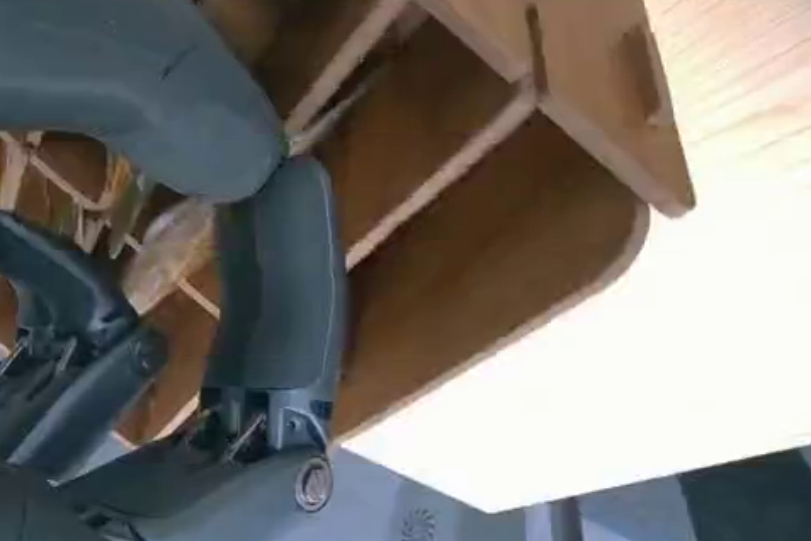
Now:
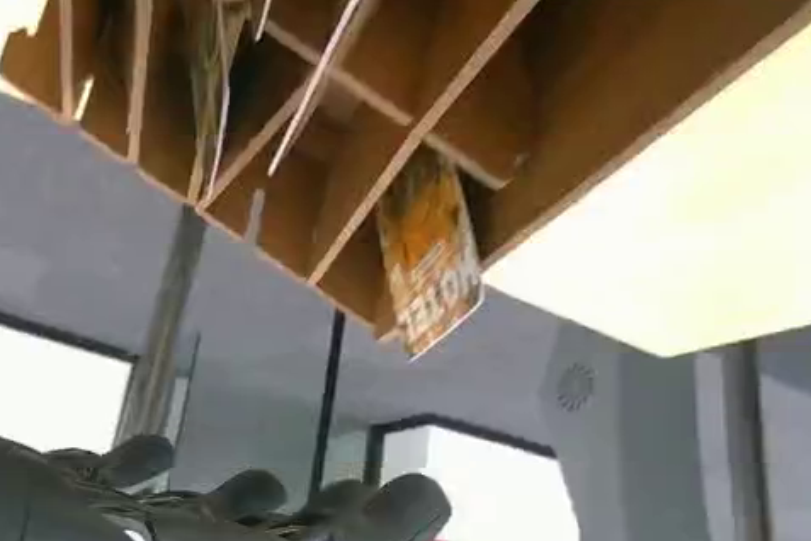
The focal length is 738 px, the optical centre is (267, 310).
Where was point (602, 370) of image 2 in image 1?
[442, 516]
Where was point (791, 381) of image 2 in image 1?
[610, 527]
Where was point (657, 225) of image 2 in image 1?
[478, 398]
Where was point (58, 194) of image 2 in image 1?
out of view
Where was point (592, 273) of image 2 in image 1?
[424, 436]
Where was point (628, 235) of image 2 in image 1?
[454, 405]
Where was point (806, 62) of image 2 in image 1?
hidden
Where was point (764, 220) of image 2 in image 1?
[566, 399]
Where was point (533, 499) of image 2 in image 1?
out of view
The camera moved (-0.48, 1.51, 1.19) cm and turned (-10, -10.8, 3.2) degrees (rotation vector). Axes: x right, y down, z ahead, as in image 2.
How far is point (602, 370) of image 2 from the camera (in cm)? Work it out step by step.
Match in image 1: (442, 516)
Lens distortion: small
Corrected for the turn = (442, 516) rotated by (10, 10.8, -3.2) degrees = (598, 377)
Shift in y = 377 - 370 = 7 px, too small to triangulate
Depth by eye ≈ 132.7 cm
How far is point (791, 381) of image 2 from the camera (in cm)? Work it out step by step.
Match in image 1: (610, 527)
Lens distortion: small
Corrected for the turn = (610, 527) rotated by (10, 10.8, -3.2) degrees = (791, 384)
Shift in y = 384 - 381 = 3 px, too small to triangulate
Depth by eye ≈ 246.1 cm
